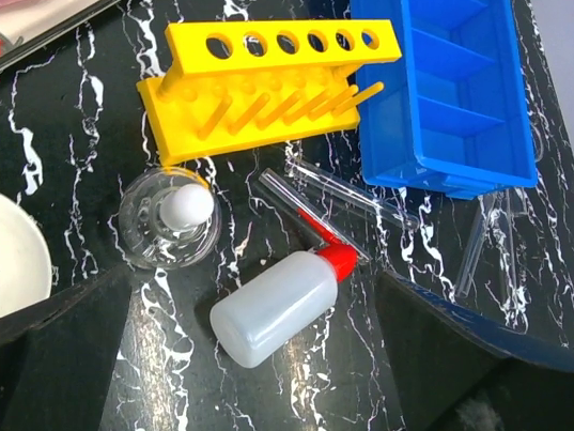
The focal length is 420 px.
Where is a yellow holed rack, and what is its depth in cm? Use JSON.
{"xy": [247, 85], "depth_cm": 40.4}
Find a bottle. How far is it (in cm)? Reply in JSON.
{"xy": [280, 302], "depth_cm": 33.5}
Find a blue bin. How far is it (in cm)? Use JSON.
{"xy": [446, 128], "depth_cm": 52.9}
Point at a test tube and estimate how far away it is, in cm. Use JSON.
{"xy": [270, 179], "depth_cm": 40.7}
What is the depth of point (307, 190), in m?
0.433
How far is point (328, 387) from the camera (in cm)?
40.2
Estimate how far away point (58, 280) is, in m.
0.312
